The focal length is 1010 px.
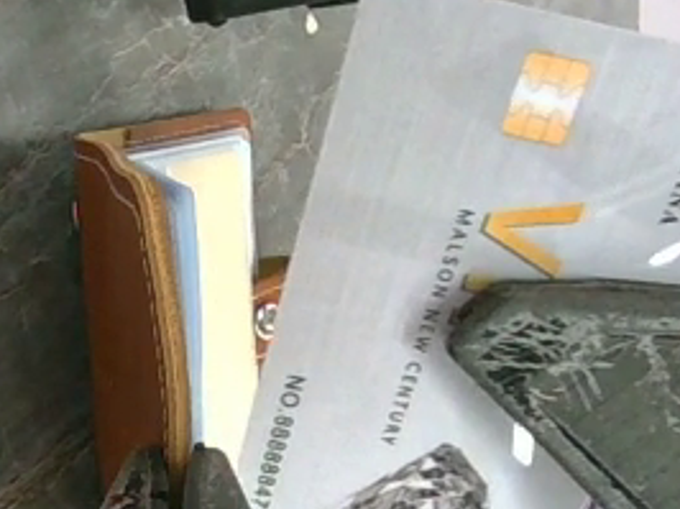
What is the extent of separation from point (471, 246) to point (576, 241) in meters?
0.014

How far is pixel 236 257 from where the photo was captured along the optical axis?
229 millimetres

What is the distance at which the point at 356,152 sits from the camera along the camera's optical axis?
13.7 centimetres

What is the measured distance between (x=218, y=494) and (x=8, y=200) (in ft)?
0.339

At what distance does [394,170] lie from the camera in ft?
0.453

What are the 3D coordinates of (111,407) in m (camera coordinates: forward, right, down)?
(0.204, -0.048, 0.032)

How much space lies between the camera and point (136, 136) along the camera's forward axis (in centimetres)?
21.8

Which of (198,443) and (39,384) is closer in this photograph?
(198,443)

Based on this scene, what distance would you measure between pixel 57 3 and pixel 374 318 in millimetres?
114

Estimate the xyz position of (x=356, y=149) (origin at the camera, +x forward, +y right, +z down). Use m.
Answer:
(0.137, 0.002, -0.014)

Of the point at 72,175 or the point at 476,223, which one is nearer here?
the point at 476,223

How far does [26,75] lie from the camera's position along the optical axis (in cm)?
20.6

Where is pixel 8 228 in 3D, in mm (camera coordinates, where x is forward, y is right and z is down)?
(200, -68, -5)

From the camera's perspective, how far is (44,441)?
8.24 inches

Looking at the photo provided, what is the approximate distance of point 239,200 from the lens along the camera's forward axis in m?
0.237

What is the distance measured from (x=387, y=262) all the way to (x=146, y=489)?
46 millimetres

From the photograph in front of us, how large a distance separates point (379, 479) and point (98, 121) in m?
0.114

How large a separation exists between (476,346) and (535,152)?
27 millimetres

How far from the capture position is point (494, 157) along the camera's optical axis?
0.138 m

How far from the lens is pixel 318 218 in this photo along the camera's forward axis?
0.140m
